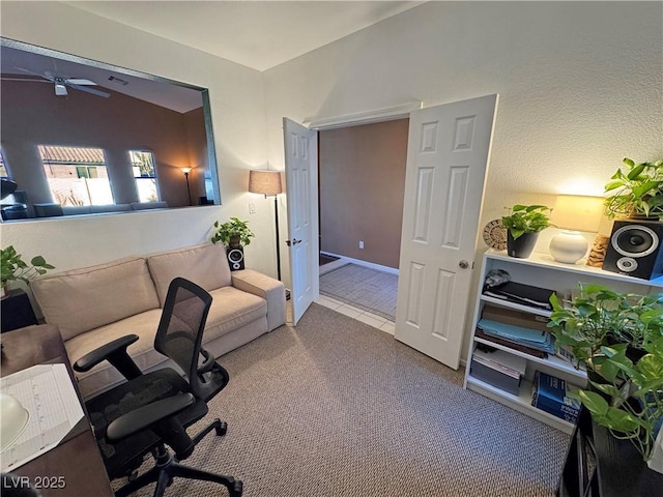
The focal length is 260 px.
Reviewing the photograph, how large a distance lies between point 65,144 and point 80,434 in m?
2.16

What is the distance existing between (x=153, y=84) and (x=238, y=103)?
79cm

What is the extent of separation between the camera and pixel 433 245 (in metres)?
2.08

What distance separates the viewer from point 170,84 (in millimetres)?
2414

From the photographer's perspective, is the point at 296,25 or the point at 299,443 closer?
the point at 299,443

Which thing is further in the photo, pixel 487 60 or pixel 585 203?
pixel 487 60

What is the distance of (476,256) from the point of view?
198 centimetres

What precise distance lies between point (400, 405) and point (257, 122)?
3.14 meters

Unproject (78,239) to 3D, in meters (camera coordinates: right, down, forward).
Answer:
(-1.98, -0.07, 2.07)

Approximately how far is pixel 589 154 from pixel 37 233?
11.9ft

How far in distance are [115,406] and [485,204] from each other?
7.85ft

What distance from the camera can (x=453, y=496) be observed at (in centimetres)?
131

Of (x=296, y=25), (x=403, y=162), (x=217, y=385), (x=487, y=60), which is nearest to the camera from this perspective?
(x=217, y=385)

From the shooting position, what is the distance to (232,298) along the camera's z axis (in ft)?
7.89

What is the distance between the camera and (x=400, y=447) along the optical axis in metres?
1.54

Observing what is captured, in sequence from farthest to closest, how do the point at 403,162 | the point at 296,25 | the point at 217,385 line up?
the point at 403,162 → the point at 296,25 → the point at 217,385

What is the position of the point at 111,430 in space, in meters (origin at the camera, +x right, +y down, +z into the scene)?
(-0.71, 0.59, 0.85)

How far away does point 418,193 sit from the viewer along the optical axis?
2.10 metres

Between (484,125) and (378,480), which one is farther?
(484,125)

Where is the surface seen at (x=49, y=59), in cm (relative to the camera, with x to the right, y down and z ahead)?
(-197, -132, 185)

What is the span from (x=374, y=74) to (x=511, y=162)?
4.27 feet

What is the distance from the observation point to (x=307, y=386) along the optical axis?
6.48ft

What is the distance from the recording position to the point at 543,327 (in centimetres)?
169
